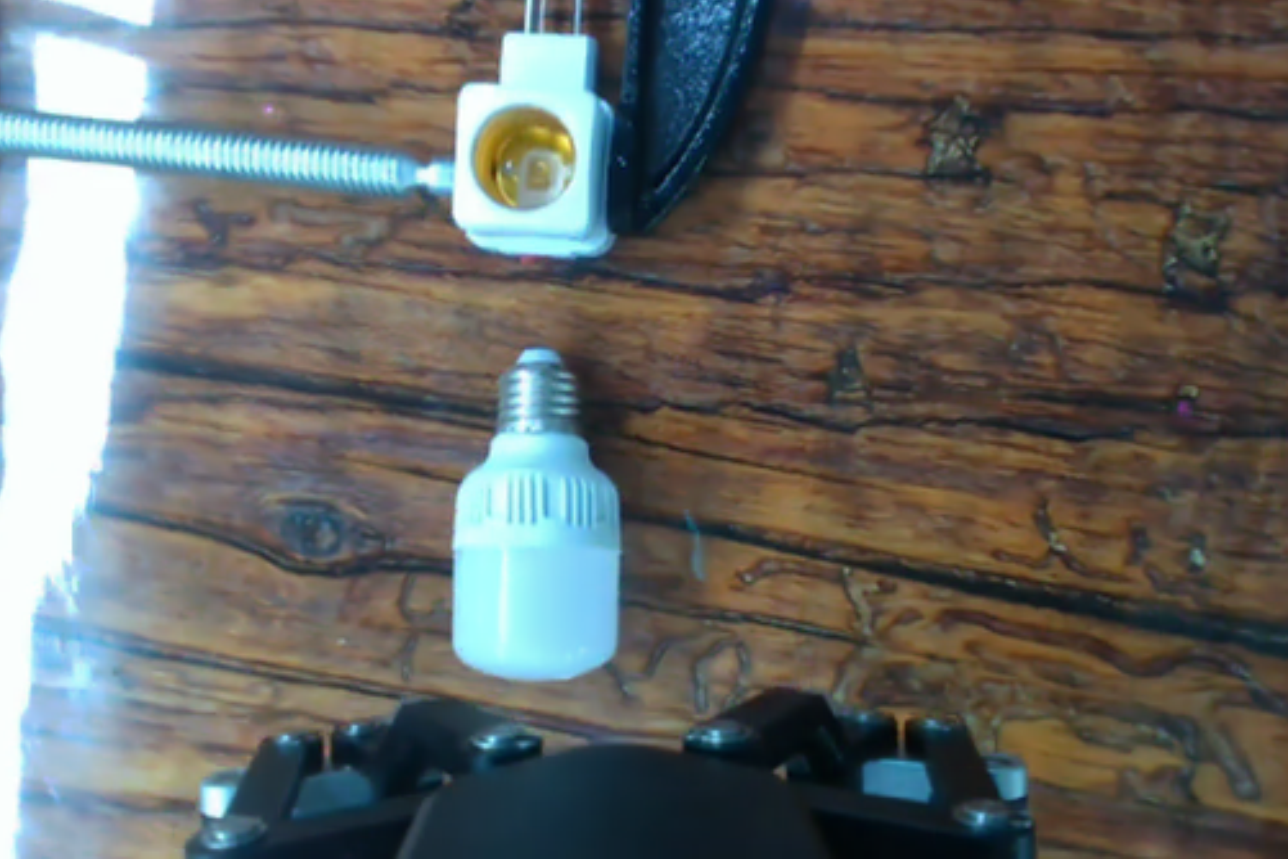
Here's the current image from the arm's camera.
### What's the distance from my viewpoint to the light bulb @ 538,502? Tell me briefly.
In camera coordinates, the light bulb @ 538,502 has a depth of 13.0 in.

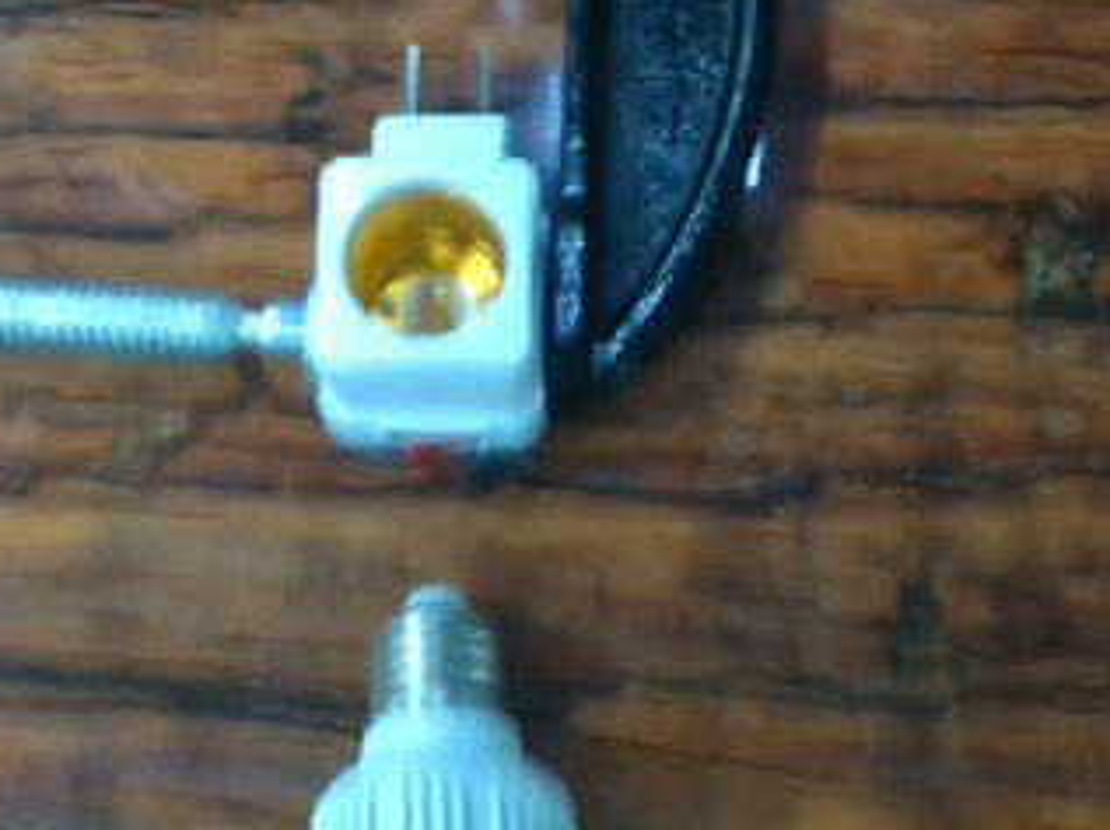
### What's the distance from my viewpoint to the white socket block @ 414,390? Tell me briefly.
In camera coordinates, the white socket block @ 414,390 has a depth of 11.2 in.

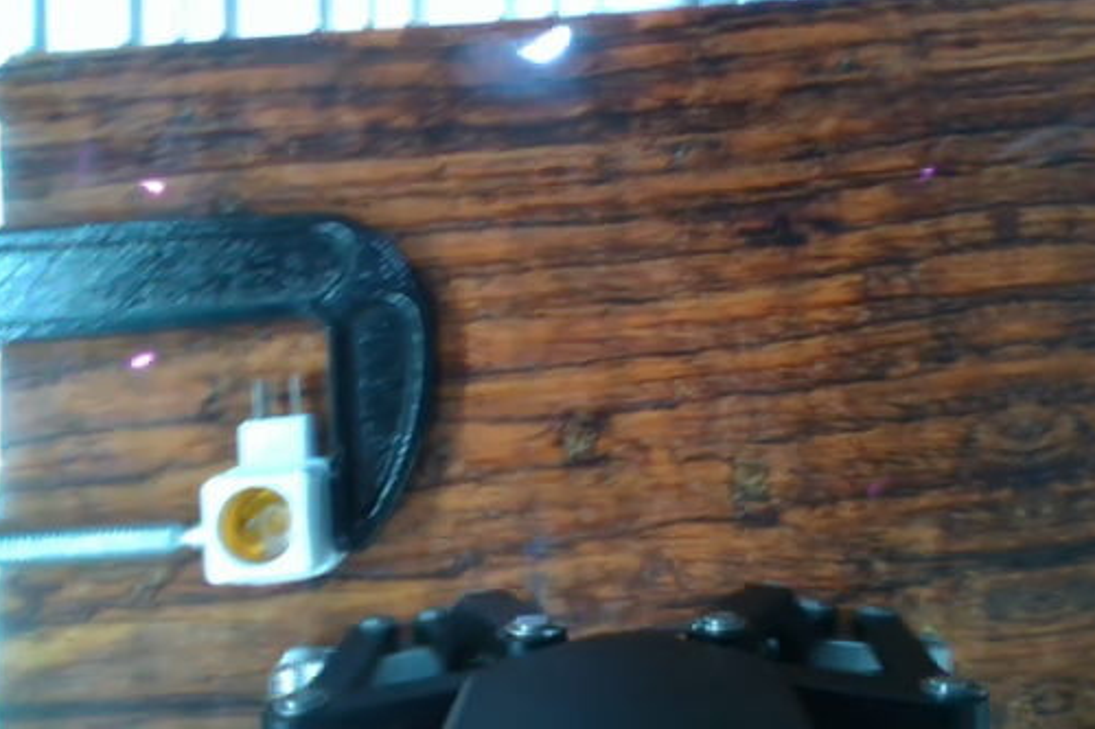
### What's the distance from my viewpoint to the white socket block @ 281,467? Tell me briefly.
In camera coordinates, the white socket block @ 281,467 has a depth of 15.1 in.

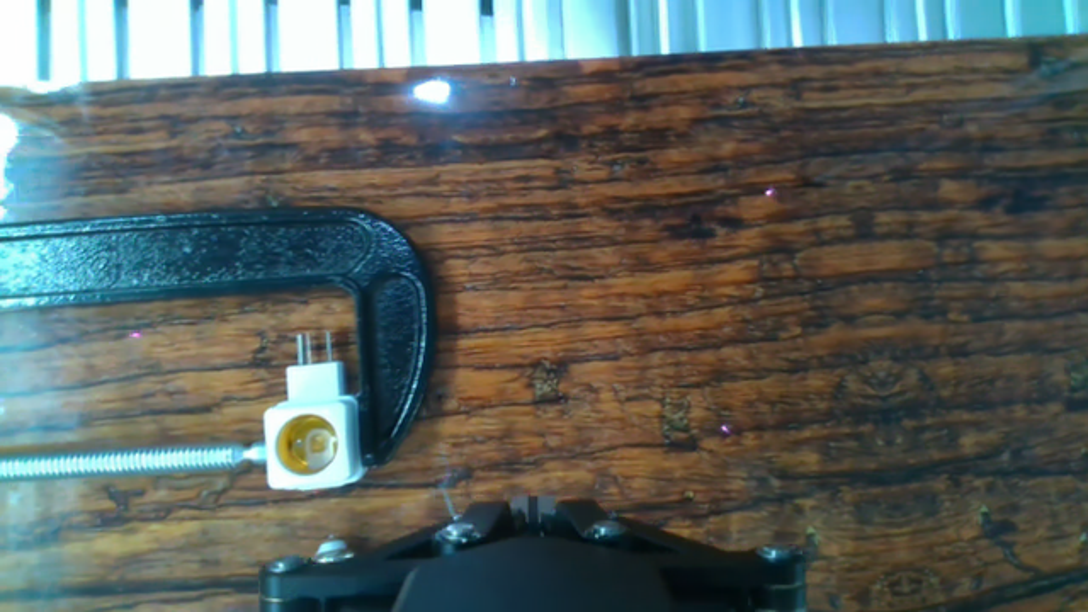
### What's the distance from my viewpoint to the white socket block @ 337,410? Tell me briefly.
In camera coordinates, the white socket block @ 337,410 has a depth of 14.9 in.

